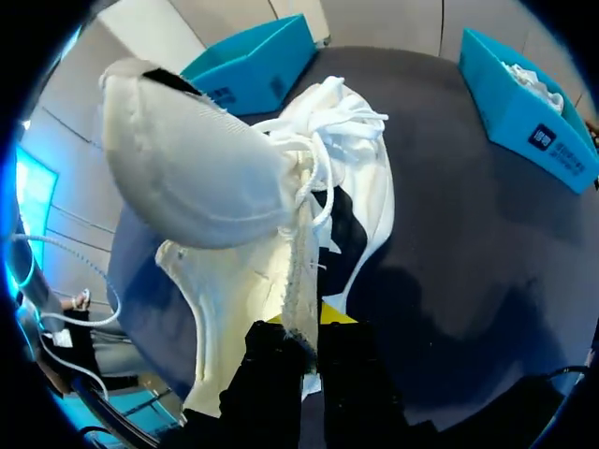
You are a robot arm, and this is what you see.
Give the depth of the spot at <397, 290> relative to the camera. 20.8 cm
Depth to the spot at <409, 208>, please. 22.9 cm
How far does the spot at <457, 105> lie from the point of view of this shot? 24.7 cm
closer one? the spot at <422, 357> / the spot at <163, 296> the spot at <422, 357>
